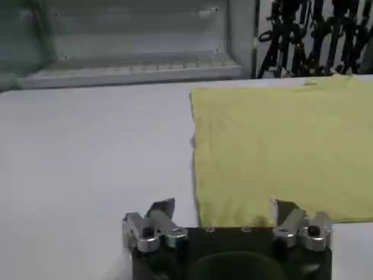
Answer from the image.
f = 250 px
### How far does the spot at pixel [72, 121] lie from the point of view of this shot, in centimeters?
47.5 cm

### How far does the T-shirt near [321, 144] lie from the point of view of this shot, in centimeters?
34.4 cm

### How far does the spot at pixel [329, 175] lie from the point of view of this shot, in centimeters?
28.3 cm

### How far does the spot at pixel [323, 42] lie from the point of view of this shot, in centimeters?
118.6 cm

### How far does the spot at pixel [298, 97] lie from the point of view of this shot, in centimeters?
51.6 cm

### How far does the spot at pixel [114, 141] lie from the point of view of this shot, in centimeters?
40.3 cm

